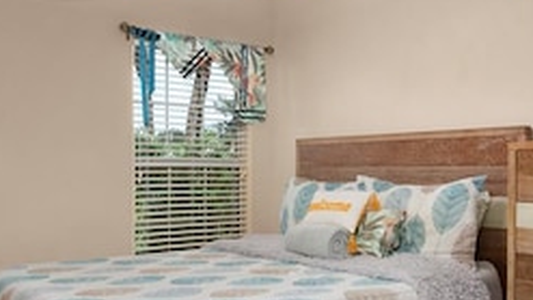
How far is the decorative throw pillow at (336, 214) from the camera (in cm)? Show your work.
Edges: (314, 194), (377, 209)
Physical size: about 32.0 cm
Size in the image = sqrt((377 - 314)^2 + (209 - 194)^2) = 65 px
Focal length: about 640 px
Distance from the camera = focal length * physical size / size in the image = 640 * 32.0 / 65 = 315.1 cm
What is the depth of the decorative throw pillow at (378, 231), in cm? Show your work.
Edges: (353, 235), (402, 235)
Physical size: about 23.3 cm
Size in the image = 402 - 353 = 49 px
Distance from the camera = focal length * physical size / size in the image = 640 * 23.3 / 49 = 304.3 cm
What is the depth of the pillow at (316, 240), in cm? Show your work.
Edges: (284, 238), (349, 242)
Physical size: about 30.7 cm
Size in the image = sqrt((349 - 284)^2 + (242 - 238)^2) = 65 px
Distance from the camera = focal length * physical size / size in the image = 640 * 30.7 / 65 = 302.3 cm
